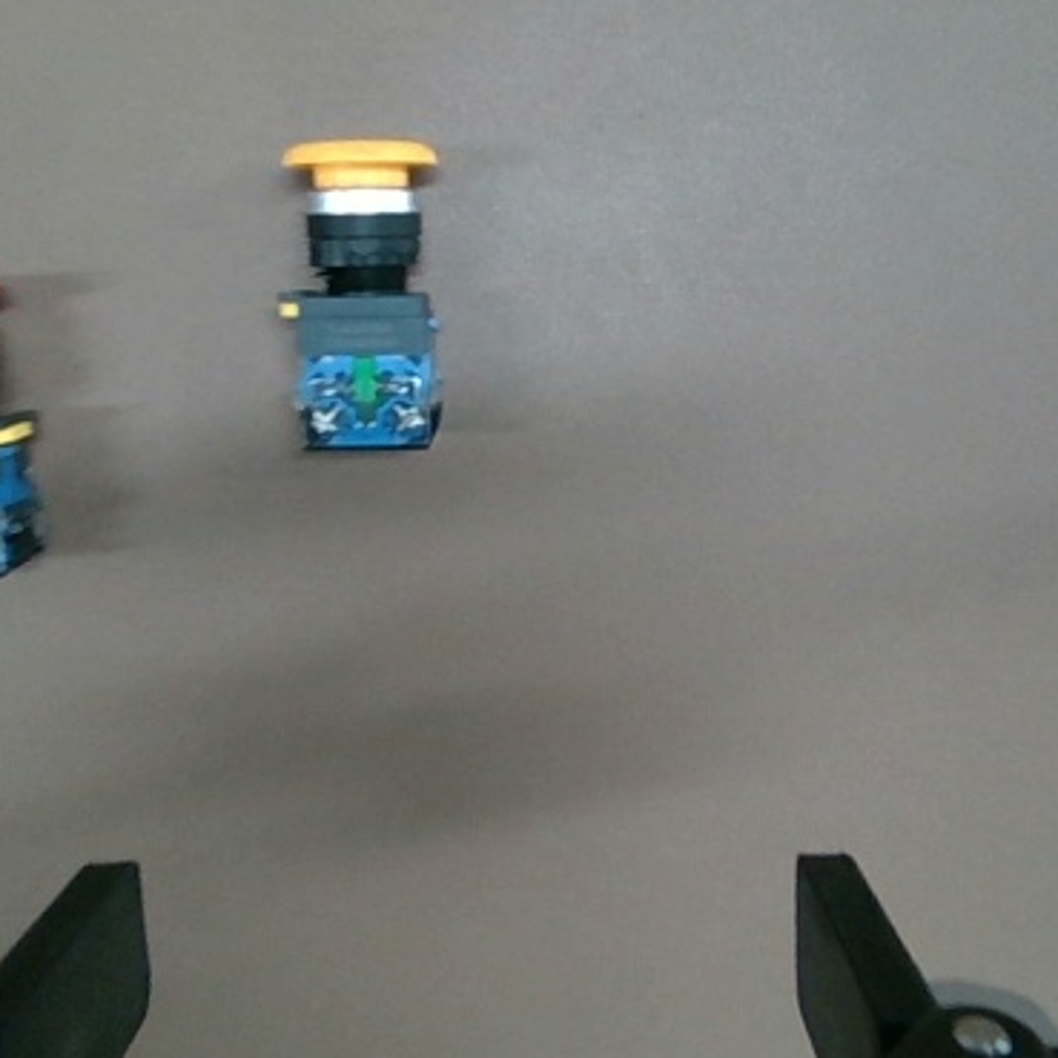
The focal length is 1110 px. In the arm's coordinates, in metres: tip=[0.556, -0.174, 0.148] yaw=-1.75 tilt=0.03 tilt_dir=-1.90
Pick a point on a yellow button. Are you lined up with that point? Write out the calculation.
Yellow button: pixel (368, 299)
Where the gripper would land: (482, 613)
Error right in the image ≈ -0.027 m
Error up in the image ≈ 0.090 m
Image right, in the arm's axes = (cos(yaw), sin(yaw)) = (cos(-1.75), sin(-1.75)) = (-0.178, -0.984)
Image up, in the arm's axes = (-sin(yaw), cos(yaw)) = (0.984, -0.178)
Move = error right × image right + error up × image up = -0.027 × (-0.178, -0.984) + 0.090 × (0.984, -0.178) = (0.093, 0.011) m
New position = tip + move = (0.556, -0.174) + (0.093, 0.011) = (0.649, -0.163) m
Distance to move = √(0.093² + 0.011²) = 0.094 m
Lined up (within 0.02 m)? 0.094 ≥ 0.02, so no
